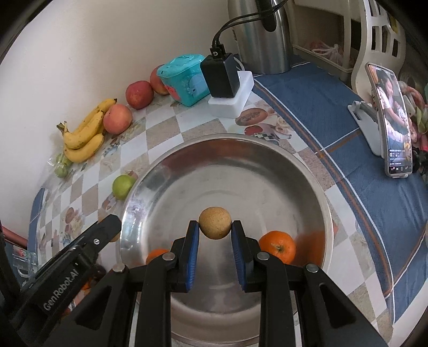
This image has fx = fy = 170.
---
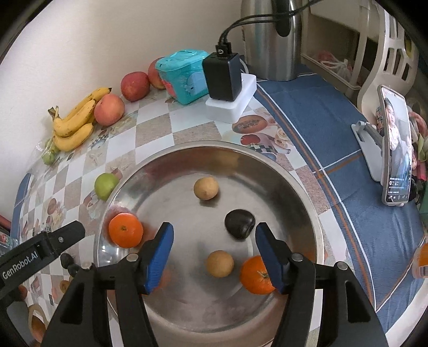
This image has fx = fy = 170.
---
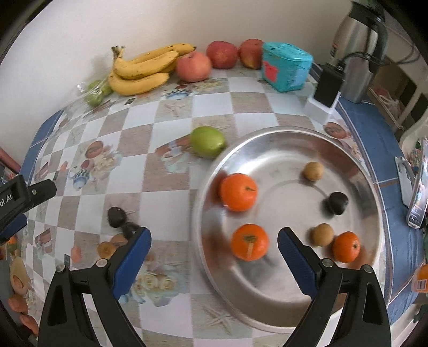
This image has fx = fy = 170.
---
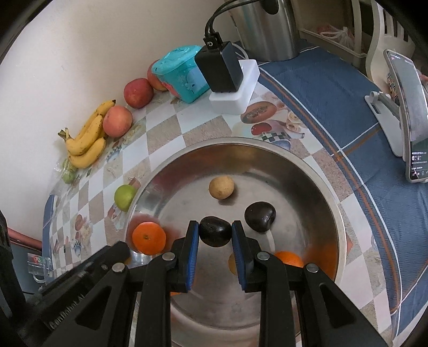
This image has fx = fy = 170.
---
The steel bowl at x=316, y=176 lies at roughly 12 cm from the camera.
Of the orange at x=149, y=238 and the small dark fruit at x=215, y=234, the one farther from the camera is the orange.
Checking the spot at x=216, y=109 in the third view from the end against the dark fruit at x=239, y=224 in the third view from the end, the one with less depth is the dark fruit at x=239, y=224 in the third view from the end.
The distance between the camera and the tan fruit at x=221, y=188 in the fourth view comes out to 16 cm.
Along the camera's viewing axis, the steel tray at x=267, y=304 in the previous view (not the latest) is 13 cm out.
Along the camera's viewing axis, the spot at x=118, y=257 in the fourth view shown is 11 cm out.
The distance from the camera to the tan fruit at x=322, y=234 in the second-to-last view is 14 cm.
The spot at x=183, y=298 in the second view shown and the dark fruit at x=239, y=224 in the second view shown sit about 10 cm from each other.
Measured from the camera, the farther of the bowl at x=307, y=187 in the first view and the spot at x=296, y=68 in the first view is the spot at x=296, y=68 in the first view.
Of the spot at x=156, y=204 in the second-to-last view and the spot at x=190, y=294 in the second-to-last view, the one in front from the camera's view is the spot at x=190, y=294 in the second-to-last view.
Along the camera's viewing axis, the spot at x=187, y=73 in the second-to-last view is 26 cm out.
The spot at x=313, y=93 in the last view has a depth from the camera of 18 cm.
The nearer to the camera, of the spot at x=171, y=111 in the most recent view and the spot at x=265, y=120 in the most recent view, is the spot at x=265, y=120 in the most recent view.
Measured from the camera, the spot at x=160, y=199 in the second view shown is 19 cm away.
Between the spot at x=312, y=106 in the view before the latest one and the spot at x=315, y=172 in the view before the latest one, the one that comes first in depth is the spot at x=315, y=172 in the view before the latest one.
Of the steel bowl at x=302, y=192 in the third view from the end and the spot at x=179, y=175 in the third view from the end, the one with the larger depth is the spot at x=179, y=175 in the third view from the end.
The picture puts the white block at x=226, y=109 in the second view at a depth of 21 cm.
